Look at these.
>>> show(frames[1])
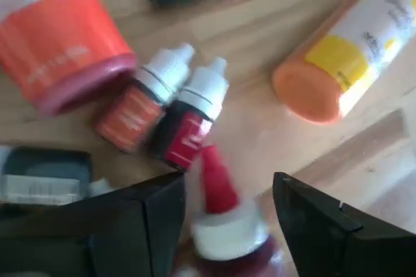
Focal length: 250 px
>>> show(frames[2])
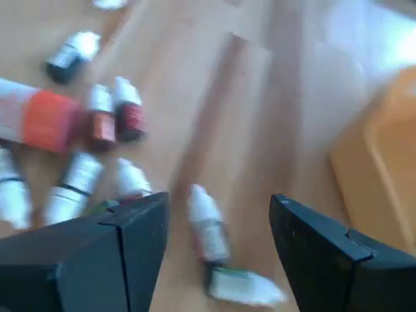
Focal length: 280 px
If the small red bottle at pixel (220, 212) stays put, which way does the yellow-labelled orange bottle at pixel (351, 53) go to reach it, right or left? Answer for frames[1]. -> left
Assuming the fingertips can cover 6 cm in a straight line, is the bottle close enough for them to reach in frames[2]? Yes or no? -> no
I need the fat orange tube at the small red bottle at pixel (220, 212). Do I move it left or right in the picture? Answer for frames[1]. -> left
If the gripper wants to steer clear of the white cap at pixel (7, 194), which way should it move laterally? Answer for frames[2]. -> right
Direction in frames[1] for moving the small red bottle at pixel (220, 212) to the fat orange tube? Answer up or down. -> up
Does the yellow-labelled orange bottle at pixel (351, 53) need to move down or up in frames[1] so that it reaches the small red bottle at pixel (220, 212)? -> down
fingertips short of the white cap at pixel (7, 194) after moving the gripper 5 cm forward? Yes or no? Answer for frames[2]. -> no
